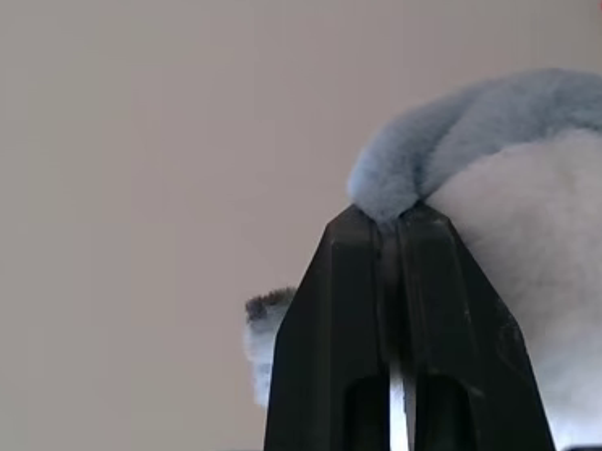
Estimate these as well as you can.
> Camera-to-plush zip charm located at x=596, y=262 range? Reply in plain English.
105 millimeters or so.
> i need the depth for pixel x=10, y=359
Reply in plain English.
Its depth is about 295 millimeters.
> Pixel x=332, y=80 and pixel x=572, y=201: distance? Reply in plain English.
The distance is about 151 millimeters.
